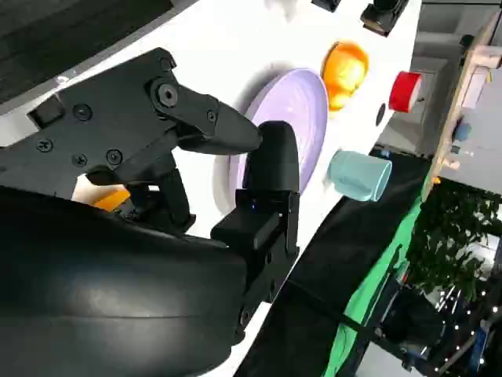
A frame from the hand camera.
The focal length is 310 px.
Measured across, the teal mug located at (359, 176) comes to 109mm.
